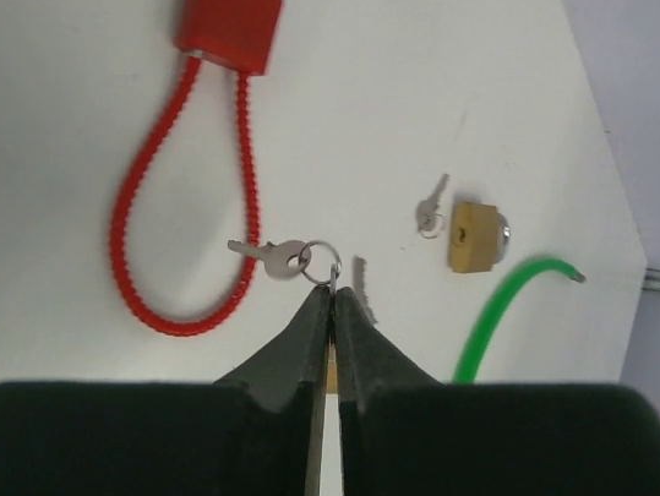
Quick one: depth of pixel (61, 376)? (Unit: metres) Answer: 0.163
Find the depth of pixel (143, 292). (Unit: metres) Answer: 0.178
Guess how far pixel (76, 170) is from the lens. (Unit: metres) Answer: 0.158
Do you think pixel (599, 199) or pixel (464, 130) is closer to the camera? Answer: pixel (464, 130)
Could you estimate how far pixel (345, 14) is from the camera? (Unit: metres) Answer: 0.234
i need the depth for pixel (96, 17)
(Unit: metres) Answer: 0.157
